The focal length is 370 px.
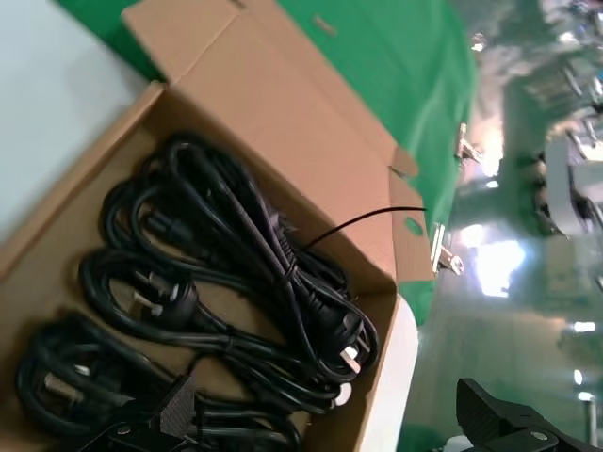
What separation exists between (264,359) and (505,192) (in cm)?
300.2

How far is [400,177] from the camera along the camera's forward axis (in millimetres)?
460

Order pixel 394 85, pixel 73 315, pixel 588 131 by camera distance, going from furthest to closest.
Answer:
1. pixel 588 131
2. pixel 394 85
3. pixel 73 315

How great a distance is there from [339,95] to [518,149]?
3.293 meters

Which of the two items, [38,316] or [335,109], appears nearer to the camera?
[38,316]

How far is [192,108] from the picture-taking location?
23.3cm

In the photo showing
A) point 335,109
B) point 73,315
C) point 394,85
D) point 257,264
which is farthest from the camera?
point 394,85

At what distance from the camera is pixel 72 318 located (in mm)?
191

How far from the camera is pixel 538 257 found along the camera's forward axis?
2.939 m

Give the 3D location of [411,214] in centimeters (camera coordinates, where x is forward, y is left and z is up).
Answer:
(41.0, -11.9, 1.6)

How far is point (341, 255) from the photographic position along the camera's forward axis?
1.017ft

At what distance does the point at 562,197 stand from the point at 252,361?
3.297m

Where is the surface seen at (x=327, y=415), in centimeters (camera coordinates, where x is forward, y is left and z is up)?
(28.4, -1.8, -14.5)

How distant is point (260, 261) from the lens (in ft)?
0.793

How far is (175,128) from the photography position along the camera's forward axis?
24.8 cm

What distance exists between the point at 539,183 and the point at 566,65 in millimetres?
2609

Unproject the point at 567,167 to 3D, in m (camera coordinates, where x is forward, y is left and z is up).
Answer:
(2.914, -2.108, 0.489)

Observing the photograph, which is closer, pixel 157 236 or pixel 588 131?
pixel 157 236

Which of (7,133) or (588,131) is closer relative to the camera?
(7,133)

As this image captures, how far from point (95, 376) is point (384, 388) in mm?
229

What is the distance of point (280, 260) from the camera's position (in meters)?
0.247

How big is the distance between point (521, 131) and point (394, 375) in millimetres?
3579

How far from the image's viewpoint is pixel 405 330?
0.368 meters
